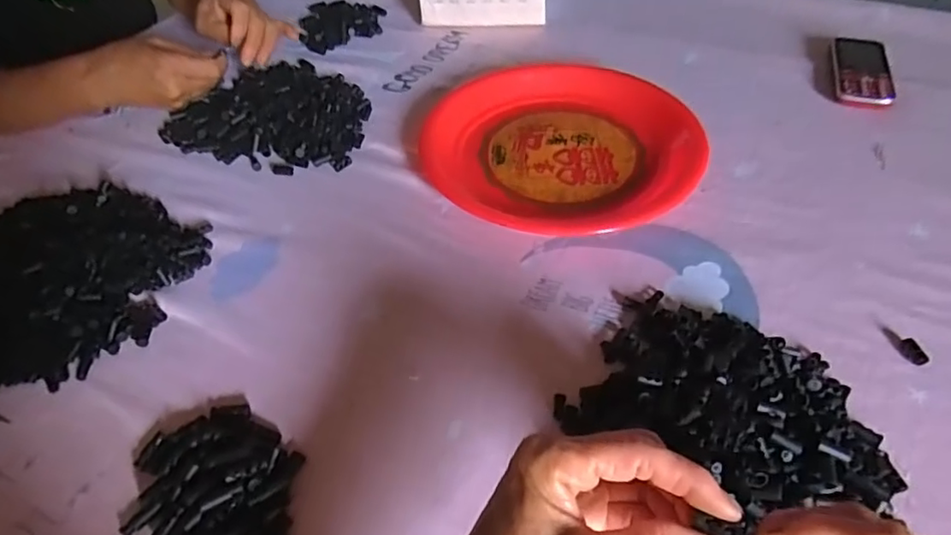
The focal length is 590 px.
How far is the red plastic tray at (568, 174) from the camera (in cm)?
57.6
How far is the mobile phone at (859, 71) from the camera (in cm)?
61.9
